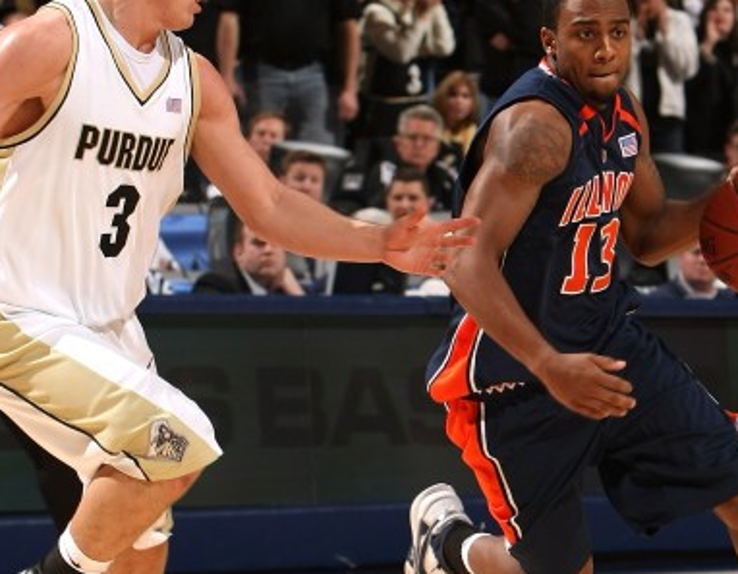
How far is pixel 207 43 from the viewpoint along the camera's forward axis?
2624 centimetres

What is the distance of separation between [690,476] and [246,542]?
8096 mm

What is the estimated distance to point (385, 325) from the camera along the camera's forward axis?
19.8 m

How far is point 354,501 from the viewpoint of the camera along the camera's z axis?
19.7m

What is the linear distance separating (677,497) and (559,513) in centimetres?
50

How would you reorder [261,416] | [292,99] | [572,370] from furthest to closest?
[292,99] → [261,416] → [572,370]

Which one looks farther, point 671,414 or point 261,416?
point 261,416

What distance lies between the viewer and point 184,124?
10933 mm

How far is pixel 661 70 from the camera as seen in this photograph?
91.5 ft

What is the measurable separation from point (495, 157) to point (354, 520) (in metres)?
8.53

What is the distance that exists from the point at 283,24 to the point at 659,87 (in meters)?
2.98

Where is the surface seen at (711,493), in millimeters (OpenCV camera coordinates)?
(864, 521, 11290)

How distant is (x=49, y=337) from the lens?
1043 cm

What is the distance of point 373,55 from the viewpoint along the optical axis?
2704cm

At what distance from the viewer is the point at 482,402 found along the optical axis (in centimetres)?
1186

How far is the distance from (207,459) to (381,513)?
9357mm

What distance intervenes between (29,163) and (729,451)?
2021 mm

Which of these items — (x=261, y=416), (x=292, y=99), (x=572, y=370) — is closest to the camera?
(x=572, y=370)

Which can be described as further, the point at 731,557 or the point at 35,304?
the point at 731,557

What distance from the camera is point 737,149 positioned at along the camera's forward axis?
25.5 metres

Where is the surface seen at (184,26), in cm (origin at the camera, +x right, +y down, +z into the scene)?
(-45, -64, 1097)

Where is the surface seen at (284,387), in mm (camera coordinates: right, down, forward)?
(-364, 436, 19462)
